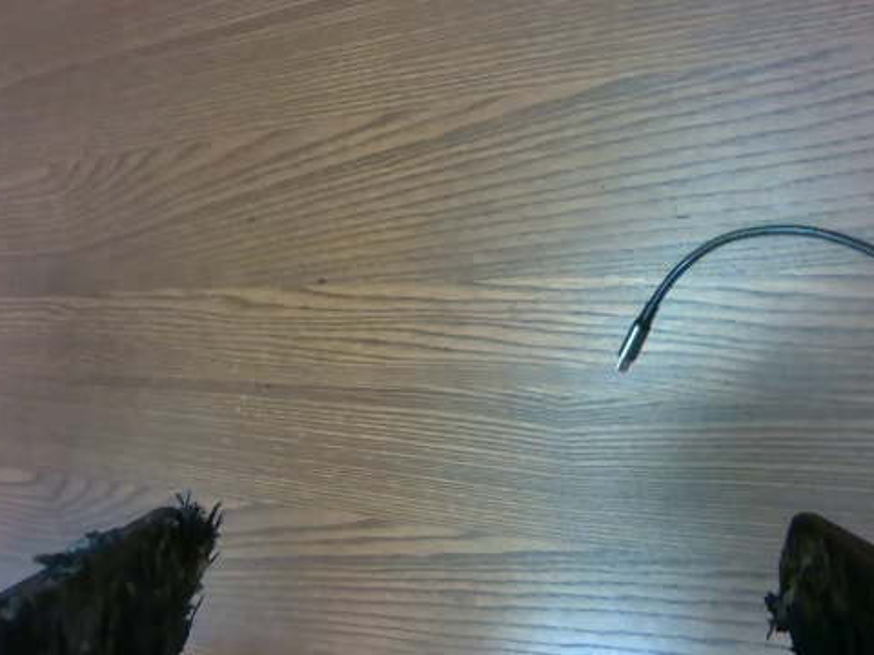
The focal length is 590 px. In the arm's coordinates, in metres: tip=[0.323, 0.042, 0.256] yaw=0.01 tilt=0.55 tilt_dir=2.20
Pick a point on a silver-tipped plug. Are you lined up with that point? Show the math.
Silver-tipped plug: at (638, 333)
Going straight down, the gripper lands at: (652, 392)
Error right in the image ≈ -0.009 m
Error up in the image ≈ 0.034 m
Image right, in the arm's axes = (cos(yaw), sin(yaw)) = (cos(0.01), sin(0.01)) = (1.000, 0.010)
Image up, in the arm's axes = (-sin(yaw), cos(yaw)) = (-0.010, 1.000)
Move = error right × image right + error up × image up = -0.009 × (1.000, 0.010) + 0.034 × (-0.010, 1.000) = (-0.009, 0.034) m
Target = tip + move = (0.323, 0.042) + (-0.009, 0.034) = (0.314, 0.076) m
Distance to move = √((-0.009)² + 0.034²) = 0.035 m
Lined up (within 0.02 m)? 0.035 ≥ 0.02, so no
